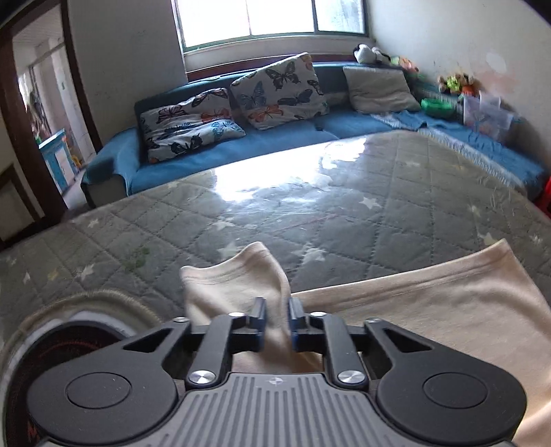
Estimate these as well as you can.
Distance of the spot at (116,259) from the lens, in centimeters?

That's 23.9 cm.

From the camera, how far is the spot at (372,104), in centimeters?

Looks like 159.7 cm.

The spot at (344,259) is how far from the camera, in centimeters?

I'd say 20.6 cm.

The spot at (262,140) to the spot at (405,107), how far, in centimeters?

I get 117.4 cm.

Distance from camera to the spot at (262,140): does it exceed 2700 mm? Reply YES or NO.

NO

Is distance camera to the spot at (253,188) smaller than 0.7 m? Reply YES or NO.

YES

